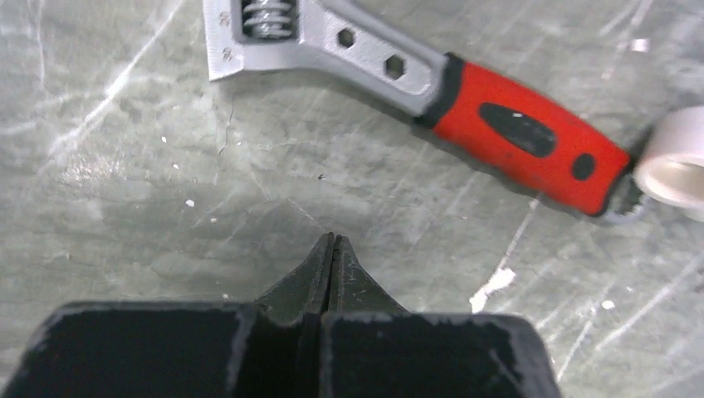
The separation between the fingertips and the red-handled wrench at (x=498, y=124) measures 81 mm.
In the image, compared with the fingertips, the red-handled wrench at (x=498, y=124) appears higher.
